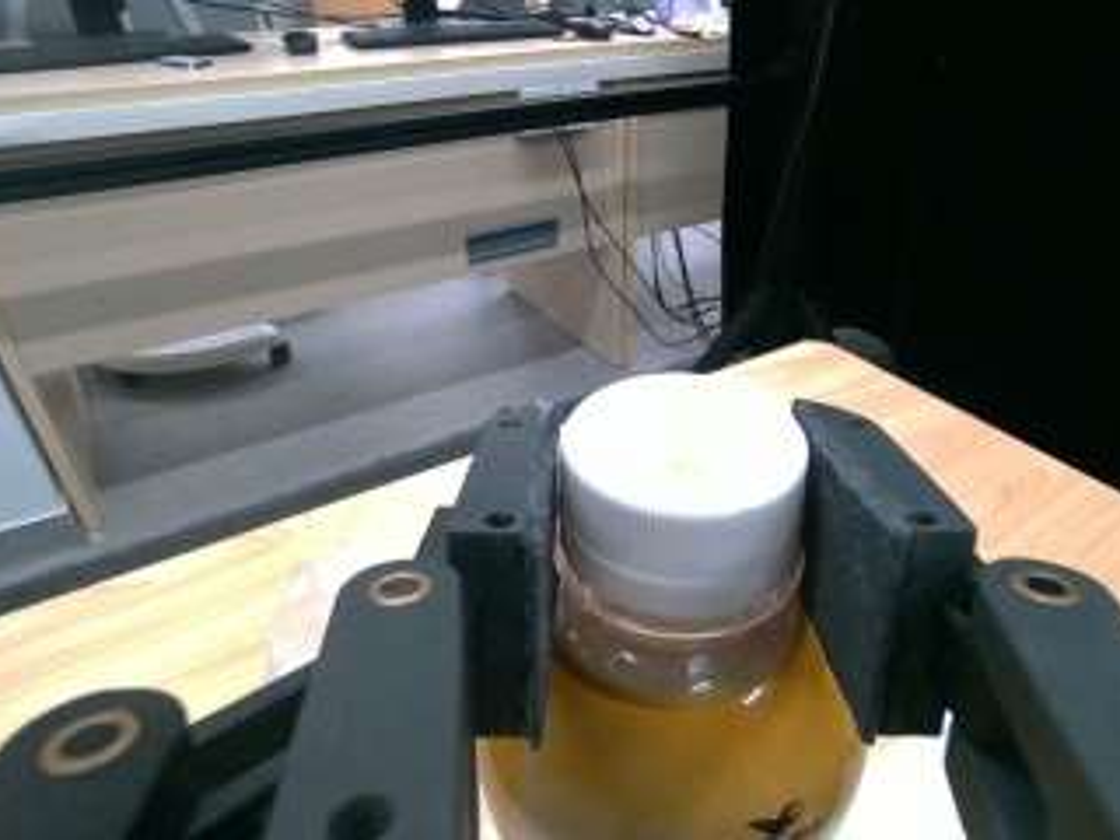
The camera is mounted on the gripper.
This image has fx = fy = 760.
how wide is the white cap at pixel 680,442, more than 5 centimetres?
1. No
2. Yes
1
Camera-to-white cap at pixel 680,442 range?
1. 9 centimetres
2. 15 centimetres
1
If I drew a straight line from the bottle at pixel 701,743 to the white cap at pixel 680,442, how long would it be?
1. 1 centimetre
2. 6 centimetres
3. 4 centimetres
4. 2 centimetres
3
